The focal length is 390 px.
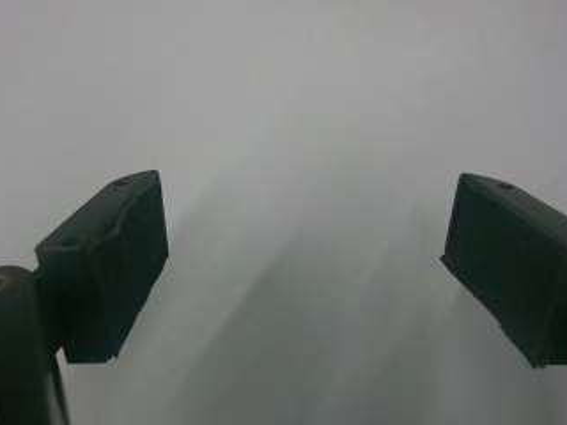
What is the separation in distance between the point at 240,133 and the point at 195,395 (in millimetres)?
97

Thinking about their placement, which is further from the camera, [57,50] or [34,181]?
[57,50]

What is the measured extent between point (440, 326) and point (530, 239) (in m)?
0.04

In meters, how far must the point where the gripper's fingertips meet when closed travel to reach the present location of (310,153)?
0.04

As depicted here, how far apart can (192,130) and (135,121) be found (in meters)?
0.03

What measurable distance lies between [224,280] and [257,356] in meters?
0.03

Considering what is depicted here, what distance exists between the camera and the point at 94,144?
0.17m

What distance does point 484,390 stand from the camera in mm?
100

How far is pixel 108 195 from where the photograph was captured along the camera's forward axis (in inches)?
3.46

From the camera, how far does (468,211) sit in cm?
9.4

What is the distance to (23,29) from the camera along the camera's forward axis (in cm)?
22.0

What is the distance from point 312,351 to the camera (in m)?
0.11

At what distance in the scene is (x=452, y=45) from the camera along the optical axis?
160mm

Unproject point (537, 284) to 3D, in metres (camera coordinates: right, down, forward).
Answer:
(0.050, 0.014, 0.075)

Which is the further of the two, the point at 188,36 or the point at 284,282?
the point at 188,36

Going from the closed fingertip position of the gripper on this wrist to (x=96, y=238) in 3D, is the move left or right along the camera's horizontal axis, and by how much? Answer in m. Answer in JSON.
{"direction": "left", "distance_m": 0.040}

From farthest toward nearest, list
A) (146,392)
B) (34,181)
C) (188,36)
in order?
(188,36) > (34,181) > (146,392)

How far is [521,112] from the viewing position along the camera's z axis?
0.456ft

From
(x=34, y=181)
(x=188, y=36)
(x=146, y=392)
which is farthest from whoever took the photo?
(x=188, y=36)

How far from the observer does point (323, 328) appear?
0.11m

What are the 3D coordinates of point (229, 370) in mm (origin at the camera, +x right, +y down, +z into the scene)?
(-16, 47, 113)

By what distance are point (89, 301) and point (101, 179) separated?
97 mm

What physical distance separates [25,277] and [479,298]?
96 mm

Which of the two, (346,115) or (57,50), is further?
(57,50)

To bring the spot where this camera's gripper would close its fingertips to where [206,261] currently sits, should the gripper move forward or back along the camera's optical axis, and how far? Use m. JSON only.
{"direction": "forward", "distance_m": 0.023}

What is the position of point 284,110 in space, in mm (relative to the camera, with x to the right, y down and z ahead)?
(0, -42, 158)

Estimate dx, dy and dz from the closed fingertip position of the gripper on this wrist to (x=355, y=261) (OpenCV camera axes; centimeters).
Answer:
(1.9, 2.0, 1.5)
